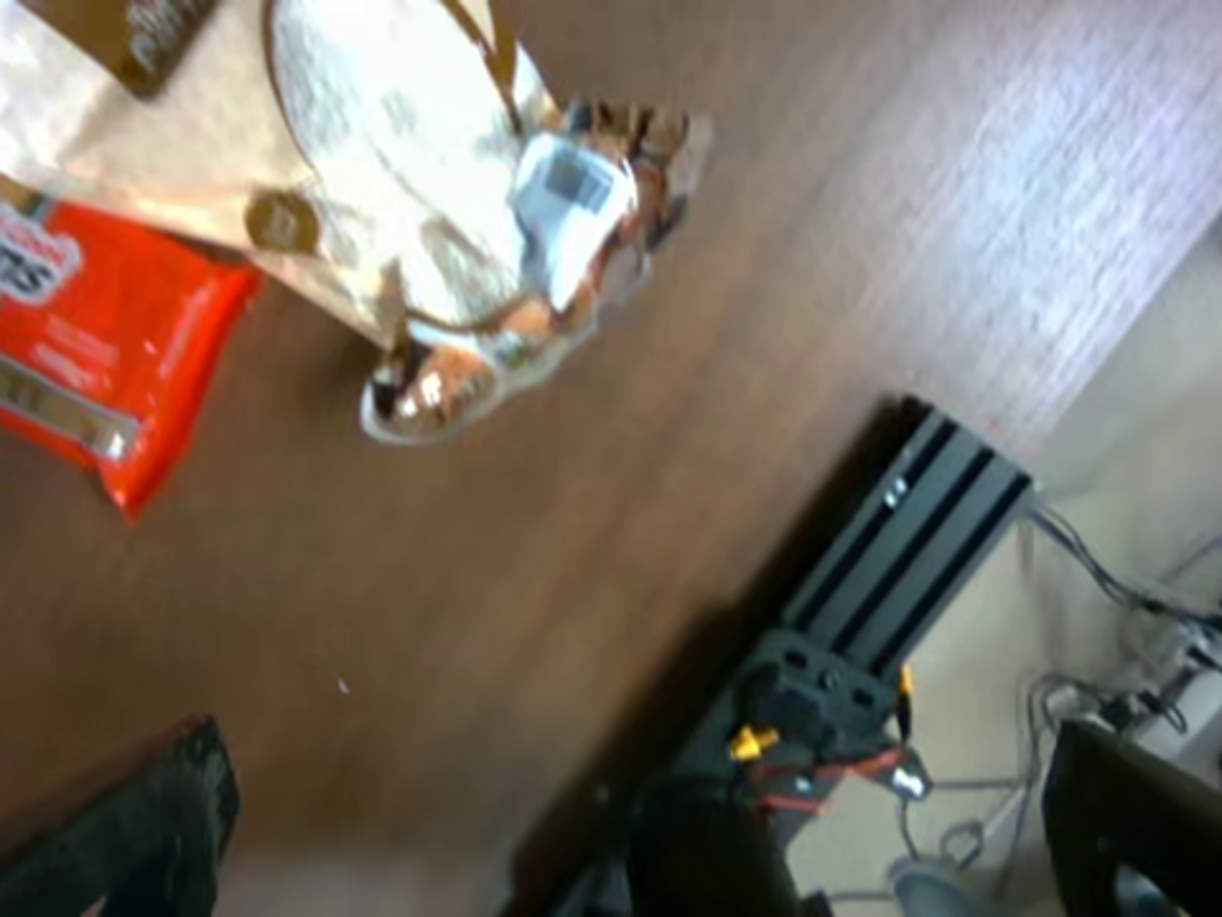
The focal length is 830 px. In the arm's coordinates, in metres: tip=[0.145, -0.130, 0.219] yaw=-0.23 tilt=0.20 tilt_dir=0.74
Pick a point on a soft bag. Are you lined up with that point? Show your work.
Soft bag: at (421, 154)
Where the gripper would land: (575, 394)
Error right in the picture ~ -0.050 m
Error up in the picture ~ 0.085 m
Picture right, in the arm's axes = (cos(yaw), sin(yaw)) = (cos(-0.23), sin(-0.23)) = (0.974, -0.228)
Picture up, in the arm's axes = (-sin(yaw), cos(yaw)) = (0.228, 0.974)
Move = error right * picture right + error up * picture up = -0.050 * (0.974, -0.228) + 0.085 * (0.228, 0.974) = (-0.029, 0.094) m
Target = tip + move = (0.145, -0.130) + (-0.029, 0.094) = (0.116, -0.036) m
Length of the move = sqrt((-0.029)**2 + 0.094**2) = 0.098 m
Lined up (within 0.02 m)? 0.098 >= 0.02, so no
